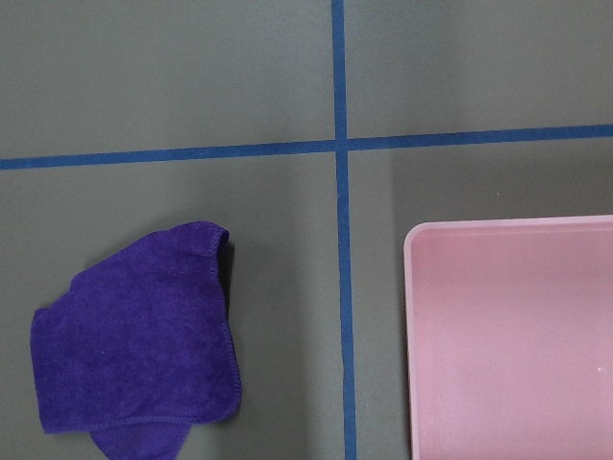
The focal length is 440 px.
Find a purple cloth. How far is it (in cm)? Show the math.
Pixel: (134, 355)
Opposite edges: (31, 353), (231, 336)
Size in the image = √((231 - 31)² + (353 - 336)²) = 201 px
Actual size ≈ 18.7 cm
Depth = focal length · actual size / size in the image = 440 · 18.7 / 201 = 40.9 cm
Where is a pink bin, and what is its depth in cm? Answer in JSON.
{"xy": [512, 335], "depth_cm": 35.8}
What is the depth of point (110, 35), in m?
0.402
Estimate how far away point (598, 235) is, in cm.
35.0
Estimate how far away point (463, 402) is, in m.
0.364
